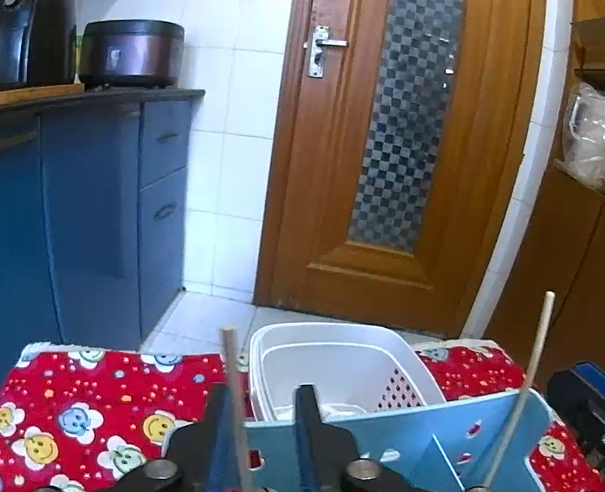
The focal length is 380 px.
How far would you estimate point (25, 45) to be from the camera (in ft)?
1.843

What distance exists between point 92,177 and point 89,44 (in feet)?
1.633

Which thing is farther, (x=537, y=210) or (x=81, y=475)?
(x=537, y=210)

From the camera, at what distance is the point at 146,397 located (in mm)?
291

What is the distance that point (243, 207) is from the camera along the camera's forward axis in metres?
1.370

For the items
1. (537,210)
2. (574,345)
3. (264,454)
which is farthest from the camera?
(537,210)

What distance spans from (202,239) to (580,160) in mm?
1344

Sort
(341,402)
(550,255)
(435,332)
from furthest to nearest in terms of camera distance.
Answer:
(435,332) → (550,255) → (341,402)

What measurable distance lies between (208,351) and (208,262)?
1.253 feet

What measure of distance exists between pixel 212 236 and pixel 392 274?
683 mm

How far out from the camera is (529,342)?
3.346 ft

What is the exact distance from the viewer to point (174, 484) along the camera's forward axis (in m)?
0.063

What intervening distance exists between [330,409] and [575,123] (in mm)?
1166

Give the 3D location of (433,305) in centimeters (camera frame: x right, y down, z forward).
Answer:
(51.9, 22.0, 144.3)

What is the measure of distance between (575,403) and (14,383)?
0.414m

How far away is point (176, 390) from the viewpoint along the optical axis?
0.305m

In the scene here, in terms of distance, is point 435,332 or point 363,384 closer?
point 363,384

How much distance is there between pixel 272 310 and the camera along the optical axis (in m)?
1.486

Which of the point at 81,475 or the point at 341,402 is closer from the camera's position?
the point at 81,475

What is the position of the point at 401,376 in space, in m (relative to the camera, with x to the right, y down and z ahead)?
(0.081, 0.101, 0.286)

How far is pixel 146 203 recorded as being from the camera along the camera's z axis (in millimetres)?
1012

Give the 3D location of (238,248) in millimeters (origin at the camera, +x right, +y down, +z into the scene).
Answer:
(-239, 9, 1432)

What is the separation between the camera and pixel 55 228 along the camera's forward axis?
0.600m
